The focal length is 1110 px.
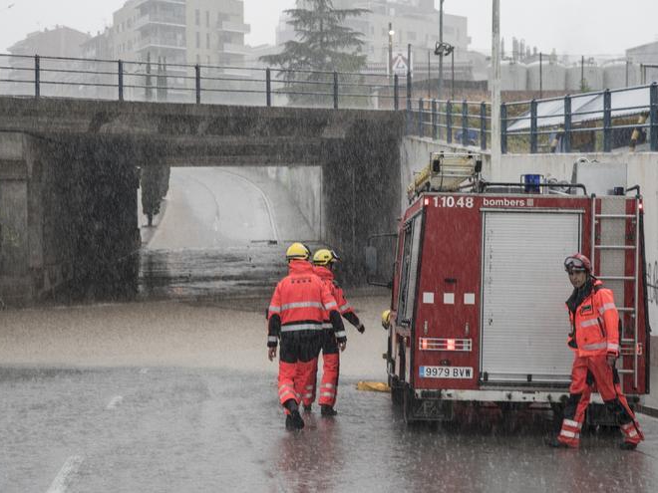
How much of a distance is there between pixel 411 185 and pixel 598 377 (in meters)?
5.29

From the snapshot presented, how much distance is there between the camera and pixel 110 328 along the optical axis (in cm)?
2444

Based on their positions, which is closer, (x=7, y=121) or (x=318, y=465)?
(x=318, y=465)

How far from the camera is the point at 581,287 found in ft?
34.1

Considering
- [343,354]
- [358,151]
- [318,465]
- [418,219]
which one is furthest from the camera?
[358,151]

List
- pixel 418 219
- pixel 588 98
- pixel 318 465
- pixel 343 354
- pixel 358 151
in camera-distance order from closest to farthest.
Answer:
1. pixel 318 465
2. pixel 418 219
3. pixel 343 354
4. pixel 588 98
5. pixel 358 151

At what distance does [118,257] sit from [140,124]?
20598mm

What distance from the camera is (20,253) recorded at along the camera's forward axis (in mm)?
31716

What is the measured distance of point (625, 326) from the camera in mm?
10925

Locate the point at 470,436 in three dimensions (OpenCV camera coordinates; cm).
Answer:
(144, 194, 1135)

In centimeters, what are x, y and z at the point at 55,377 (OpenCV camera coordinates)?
(-402, 193, 1620)

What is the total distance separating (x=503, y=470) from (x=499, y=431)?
2328 mm

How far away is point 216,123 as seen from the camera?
3555 centimetres

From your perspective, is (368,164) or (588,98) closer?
(588,98)

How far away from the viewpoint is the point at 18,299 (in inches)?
1216

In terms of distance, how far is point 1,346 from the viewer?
21.0m

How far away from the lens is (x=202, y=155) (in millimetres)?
52620

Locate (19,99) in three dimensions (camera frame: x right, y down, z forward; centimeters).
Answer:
(-867, -414, 3089)

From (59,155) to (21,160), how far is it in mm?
7495

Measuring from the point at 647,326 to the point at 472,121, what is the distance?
41.0 metres

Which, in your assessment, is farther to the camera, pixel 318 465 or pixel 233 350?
pixel 233 350

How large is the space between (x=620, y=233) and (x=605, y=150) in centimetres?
989

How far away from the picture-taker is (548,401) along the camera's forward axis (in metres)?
10.9
